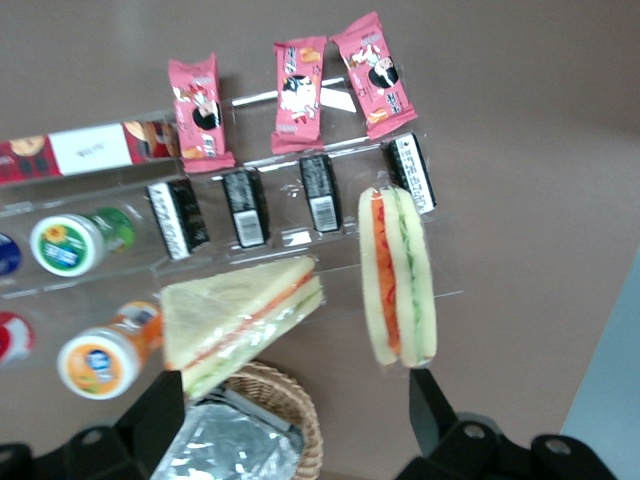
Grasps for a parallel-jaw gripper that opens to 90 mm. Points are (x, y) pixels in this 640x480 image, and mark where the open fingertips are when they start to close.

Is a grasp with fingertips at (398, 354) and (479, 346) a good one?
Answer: No

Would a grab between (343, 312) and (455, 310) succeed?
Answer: Yes

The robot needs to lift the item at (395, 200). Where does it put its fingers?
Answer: [[341, 270], [445, 260]]

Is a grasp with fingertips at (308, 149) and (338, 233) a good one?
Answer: No

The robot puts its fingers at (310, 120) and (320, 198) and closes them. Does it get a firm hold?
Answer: No

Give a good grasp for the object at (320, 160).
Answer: [[286, 182], [351, 165]]

